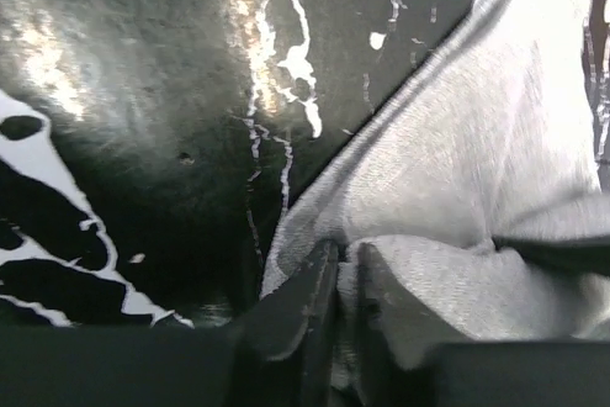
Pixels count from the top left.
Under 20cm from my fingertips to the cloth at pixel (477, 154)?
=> yes
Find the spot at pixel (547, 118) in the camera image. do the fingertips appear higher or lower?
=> lower
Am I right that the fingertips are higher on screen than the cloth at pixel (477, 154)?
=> no
